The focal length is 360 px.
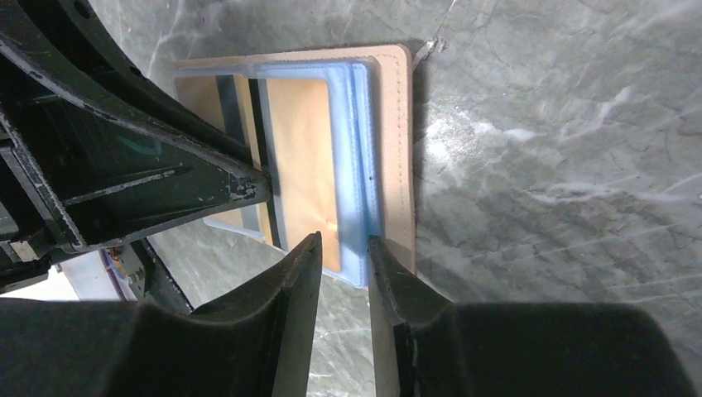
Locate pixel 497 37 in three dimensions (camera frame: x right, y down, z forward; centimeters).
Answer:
(4.0, -4.6, 10.3)

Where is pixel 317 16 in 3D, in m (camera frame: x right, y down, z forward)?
(-0.016, -0.072, 0.142)

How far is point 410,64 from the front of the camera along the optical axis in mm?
120

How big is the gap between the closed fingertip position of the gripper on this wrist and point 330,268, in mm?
27

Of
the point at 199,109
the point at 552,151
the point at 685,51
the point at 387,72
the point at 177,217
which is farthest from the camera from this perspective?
the point at 199,109

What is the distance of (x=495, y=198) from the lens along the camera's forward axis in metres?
0.118

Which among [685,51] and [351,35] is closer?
[685,51]

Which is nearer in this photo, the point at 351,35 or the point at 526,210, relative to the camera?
the point at 526,210

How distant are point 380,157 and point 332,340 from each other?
12.1 cm

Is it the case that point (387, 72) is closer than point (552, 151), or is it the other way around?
point (552, 151)

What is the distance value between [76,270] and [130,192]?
685mm

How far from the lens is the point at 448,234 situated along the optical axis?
13.4cm

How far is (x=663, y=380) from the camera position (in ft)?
0.095

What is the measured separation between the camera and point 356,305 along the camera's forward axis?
0.596 ft

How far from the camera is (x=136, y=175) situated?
0.153 m

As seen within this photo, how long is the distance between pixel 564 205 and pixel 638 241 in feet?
0.066

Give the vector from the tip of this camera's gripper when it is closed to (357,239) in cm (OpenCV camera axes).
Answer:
(0.6, -0.1, 0.3)

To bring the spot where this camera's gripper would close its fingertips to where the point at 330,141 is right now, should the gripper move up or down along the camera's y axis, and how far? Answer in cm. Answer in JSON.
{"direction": "up", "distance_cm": 4.1}

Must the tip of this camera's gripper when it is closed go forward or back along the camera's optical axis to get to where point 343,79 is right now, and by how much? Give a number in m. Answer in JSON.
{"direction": "back", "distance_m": 0.018}

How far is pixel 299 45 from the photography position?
152 mm

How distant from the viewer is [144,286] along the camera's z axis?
39.0 cm

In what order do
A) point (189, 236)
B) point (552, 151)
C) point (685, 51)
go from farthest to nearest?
point (189, 236) → point (552, 151) → point (685, 51)

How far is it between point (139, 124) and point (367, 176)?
92 millimetres

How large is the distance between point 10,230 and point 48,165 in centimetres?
2.9

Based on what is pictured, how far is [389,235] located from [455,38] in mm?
77

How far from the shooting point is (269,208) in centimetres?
18.4

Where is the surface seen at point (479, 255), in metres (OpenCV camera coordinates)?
(0.044, 0.021, 0.129)
